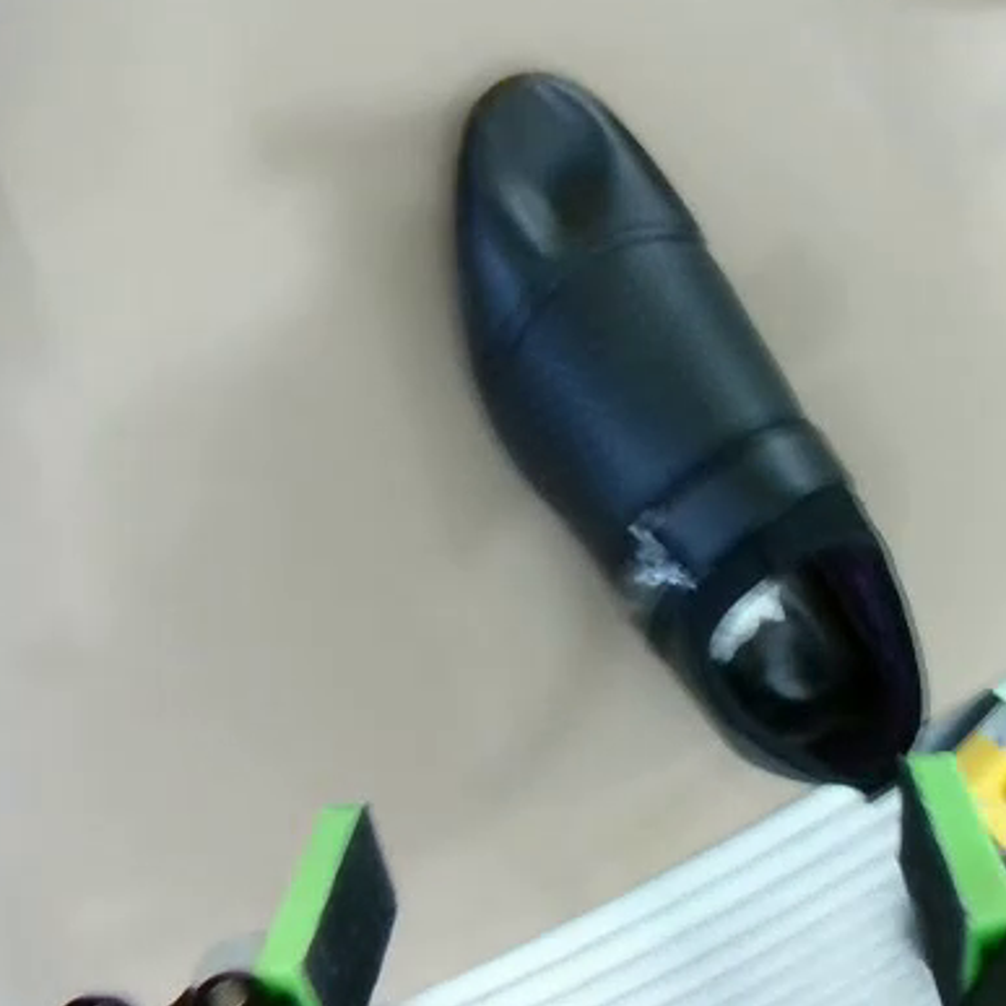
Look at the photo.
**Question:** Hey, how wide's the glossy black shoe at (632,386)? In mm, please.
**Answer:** 84 mm

